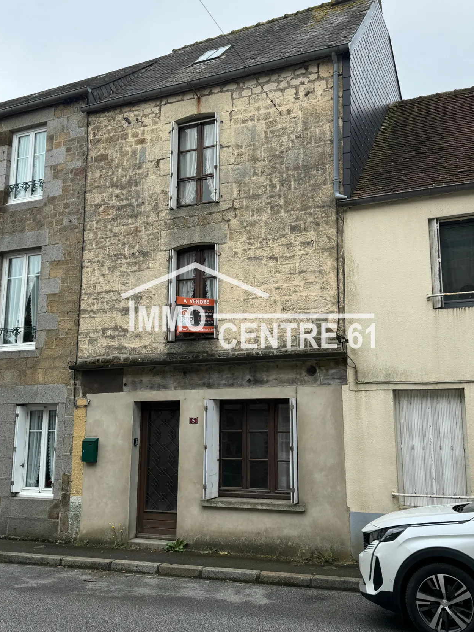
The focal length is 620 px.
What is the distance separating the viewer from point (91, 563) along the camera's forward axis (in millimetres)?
9498

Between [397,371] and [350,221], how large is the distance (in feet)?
8.31

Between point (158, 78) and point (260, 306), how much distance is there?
20.1 ft

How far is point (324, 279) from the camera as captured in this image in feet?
32.9

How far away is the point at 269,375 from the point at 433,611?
5.09m

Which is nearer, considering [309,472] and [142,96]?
[309,472]

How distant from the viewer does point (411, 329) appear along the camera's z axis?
9.31 m

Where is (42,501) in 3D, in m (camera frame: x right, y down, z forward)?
(-3.58, 3.41, 11.55)

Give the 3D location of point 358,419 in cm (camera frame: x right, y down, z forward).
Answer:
(184, 157, 940)

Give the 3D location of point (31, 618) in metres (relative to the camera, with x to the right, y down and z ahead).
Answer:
(-2.12, 3.13, 6.49)

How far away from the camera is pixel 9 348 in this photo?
12.7 m

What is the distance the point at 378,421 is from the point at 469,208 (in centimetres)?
346

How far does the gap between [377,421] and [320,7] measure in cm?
992

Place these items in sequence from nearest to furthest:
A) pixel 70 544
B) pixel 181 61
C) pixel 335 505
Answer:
pixel 335 505
pixel 70 544
pixel 181 61

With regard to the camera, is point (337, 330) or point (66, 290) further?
point (66, 290)

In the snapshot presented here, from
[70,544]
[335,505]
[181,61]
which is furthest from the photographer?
[181,61]

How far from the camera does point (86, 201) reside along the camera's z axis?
12.4 meters

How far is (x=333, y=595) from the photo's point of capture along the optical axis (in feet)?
24.9

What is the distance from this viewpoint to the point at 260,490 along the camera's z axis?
33.5 feet

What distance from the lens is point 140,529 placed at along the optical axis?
1111cm

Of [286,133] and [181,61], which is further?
[181,61]

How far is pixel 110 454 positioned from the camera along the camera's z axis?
36.7 ft

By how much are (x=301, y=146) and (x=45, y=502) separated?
789cm
